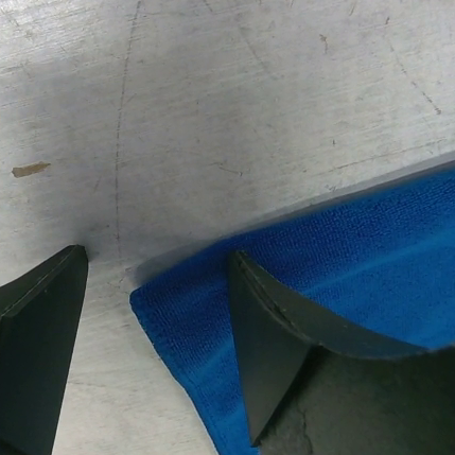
Q1. How far should the hand move laterally to line up with the blue towel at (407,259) in cm? Tell me briefly.
A1. My estimate is 9.5 cm right.

